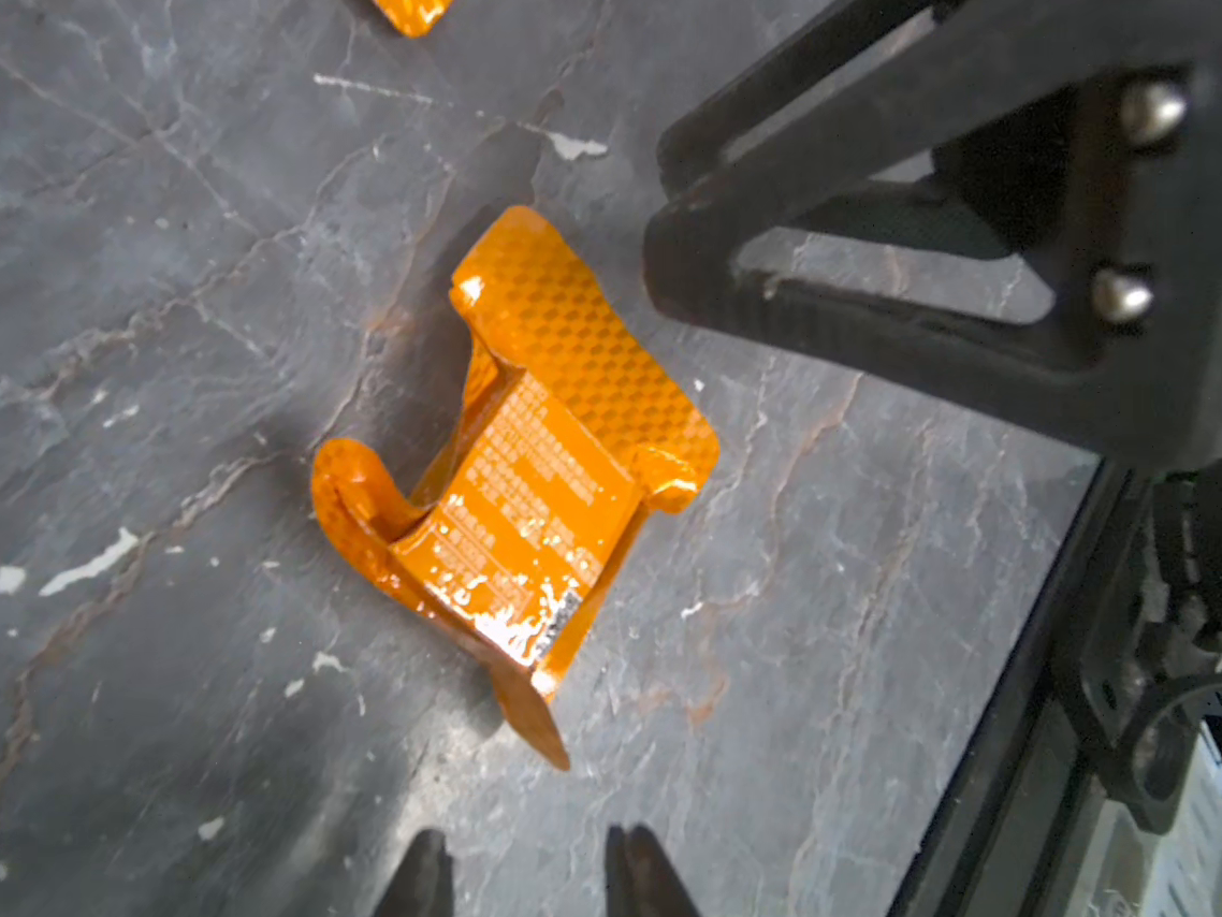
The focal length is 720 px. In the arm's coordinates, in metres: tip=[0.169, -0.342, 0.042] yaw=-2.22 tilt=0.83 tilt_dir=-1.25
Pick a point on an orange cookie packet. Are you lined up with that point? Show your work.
Orange cookie packet: pixel (582, 449)
Going straight down, the gripper lands at: (419, 793)
Gap right in the image ~ 0.023 m
Gap up in the image ~ 0.056 m
Image right, in the arm's axes = (cos(yaw), sin(yaw)) = (cos(-2.22), sin(-2.22)) = (-0.605, -0.797)
Image up, in the arm's axes = (-sin(yaw), cos(yaw)) = (0.797, -0.605)
Move = gap right * image right + gap up * image up = 0.023 * (-0.605, -0.797) + 0.056 * (0.797, -0.605) = (0.031, -0.052) m
New position = tip + move = (0.169, -0.342) + (0.031, -0.052) = (0.200, -0.394) m
Distance to move = sqrt(0.031**2 + (-0.052)**2) = 0.061 m
Lined up (within 0.02 m)? 0.061 >= 0.02, so no
